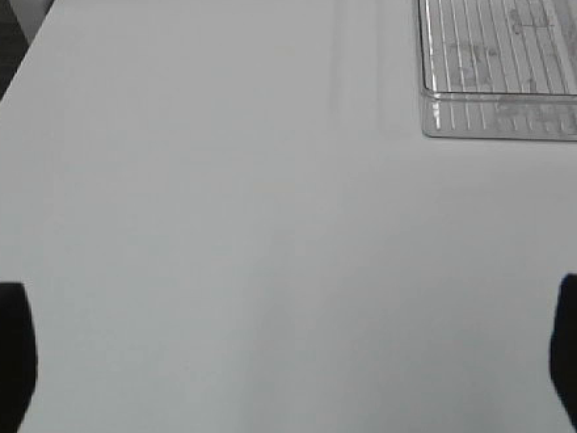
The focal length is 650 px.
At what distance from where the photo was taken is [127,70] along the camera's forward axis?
517 mm

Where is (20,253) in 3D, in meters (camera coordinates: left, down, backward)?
(0.171, 0.023, -0.420)

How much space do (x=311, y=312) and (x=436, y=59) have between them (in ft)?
0.803

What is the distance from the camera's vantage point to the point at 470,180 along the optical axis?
0.443 meters

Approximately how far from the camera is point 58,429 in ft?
1.169

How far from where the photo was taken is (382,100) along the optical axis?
0.489m

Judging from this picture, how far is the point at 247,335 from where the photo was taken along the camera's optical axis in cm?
38.3

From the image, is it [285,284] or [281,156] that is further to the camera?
[281,156]

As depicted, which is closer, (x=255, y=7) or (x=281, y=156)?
(x=281, y=156)

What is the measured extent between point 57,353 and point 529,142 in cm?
33.9

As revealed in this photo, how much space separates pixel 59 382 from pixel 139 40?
0.293m

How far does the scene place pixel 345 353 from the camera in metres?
0.374

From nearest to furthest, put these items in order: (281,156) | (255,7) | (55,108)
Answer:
(281,156) → (55,108) → (255,7)

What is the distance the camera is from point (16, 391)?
11.6cm

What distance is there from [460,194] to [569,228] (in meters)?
0.070

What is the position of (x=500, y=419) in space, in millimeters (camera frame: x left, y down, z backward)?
(-110, 105, -351)

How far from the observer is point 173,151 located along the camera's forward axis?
18.32 inches

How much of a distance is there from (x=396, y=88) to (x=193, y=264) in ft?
0.693

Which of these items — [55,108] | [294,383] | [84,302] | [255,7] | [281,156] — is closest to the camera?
[294,383]

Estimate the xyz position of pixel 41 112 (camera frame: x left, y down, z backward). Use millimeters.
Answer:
(189, -80, -492)

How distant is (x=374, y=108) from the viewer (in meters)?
0.485

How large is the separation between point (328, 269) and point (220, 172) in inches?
4.22

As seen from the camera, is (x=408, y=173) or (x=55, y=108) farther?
(x=55, y=108)
